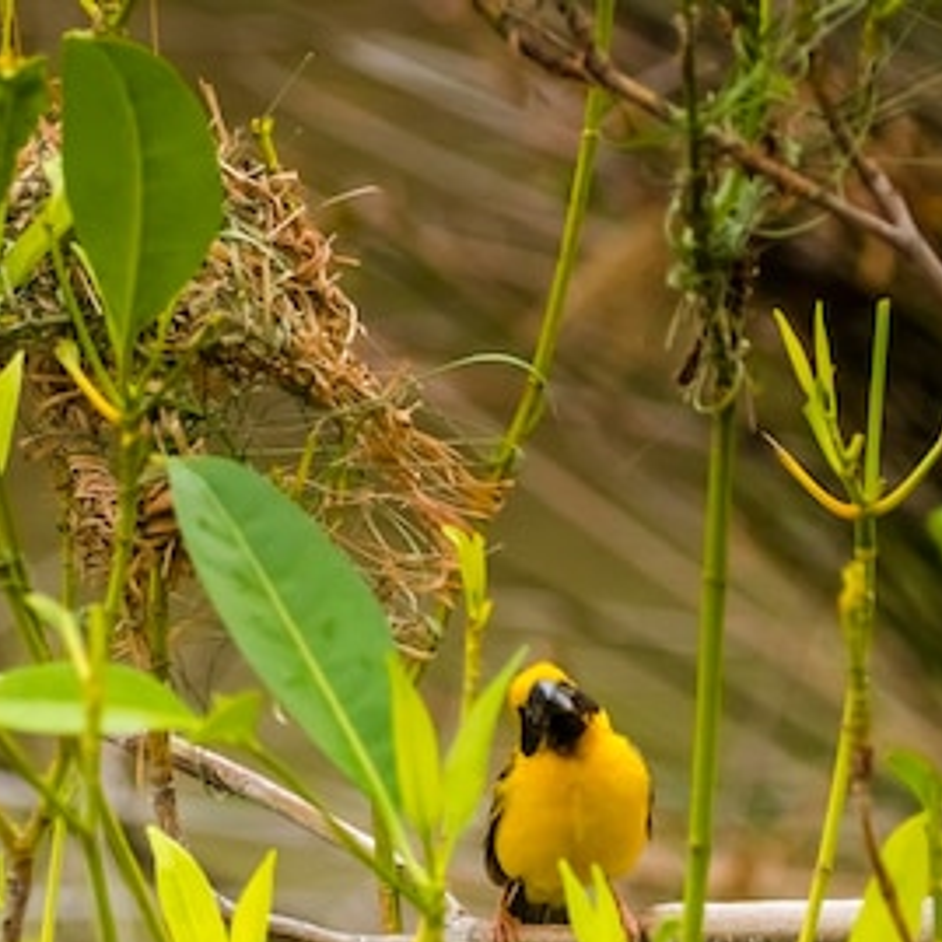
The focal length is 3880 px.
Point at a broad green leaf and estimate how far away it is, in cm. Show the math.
Location: (295, 614)
Endpoints: (197, 456), (397, 803)
Size in pixels = sqrt((397 - 197)**2 + (803 - 456)**2) = 401 px
Real size ~ 11.2 cm
Depth = focal length * real size / size in pixels = 3880 * 11.2 / 401 = 108.4 cm
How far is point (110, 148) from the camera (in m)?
1.10
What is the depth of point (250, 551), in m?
1.10
